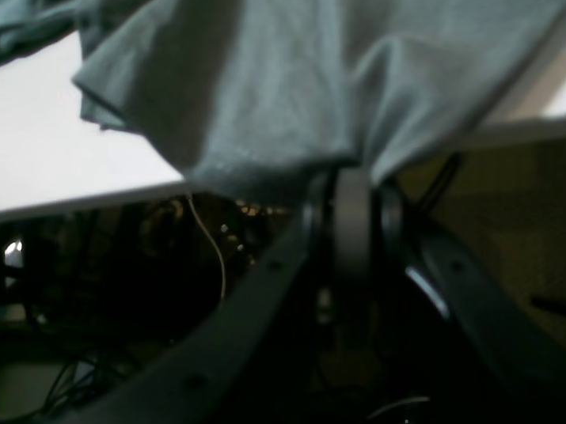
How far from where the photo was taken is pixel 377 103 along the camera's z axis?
4.17 inches

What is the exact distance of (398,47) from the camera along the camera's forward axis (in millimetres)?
106

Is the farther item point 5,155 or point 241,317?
point 5,155

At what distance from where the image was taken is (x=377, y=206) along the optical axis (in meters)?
0.09

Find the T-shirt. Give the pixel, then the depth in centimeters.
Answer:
[266, 50], 13.3 centimeters

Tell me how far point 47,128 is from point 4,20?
0.08 m

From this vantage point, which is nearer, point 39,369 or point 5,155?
point 5,155

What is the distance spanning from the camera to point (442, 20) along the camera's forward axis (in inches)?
4.19

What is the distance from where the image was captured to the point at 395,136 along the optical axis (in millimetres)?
99

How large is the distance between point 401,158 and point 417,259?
2.8cm

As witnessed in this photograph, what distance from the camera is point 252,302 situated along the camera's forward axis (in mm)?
76

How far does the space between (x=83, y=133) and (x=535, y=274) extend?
2.304 ft

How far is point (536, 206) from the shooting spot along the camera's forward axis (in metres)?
0.70

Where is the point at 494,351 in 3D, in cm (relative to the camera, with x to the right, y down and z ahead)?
(2.9, 1.9, 5.5)

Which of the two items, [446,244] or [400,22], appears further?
[400,22]

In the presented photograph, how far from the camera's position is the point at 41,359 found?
4.010 ft

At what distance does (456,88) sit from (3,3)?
0.25 metres

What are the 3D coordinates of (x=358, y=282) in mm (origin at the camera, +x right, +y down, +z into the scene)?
(16, 15, 89)
